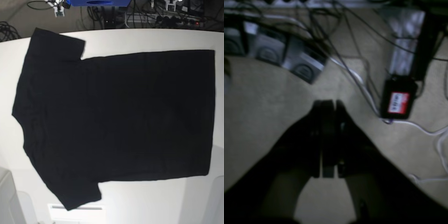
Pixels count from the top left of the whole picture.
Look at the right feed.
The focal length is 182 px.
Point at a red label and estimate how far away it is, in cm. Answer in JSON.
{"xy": [398, 101], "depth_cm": 59.4}
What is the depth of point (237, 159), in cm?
86.9
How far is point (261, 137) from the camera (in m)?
0.791
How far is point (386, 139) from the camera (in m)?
0.745
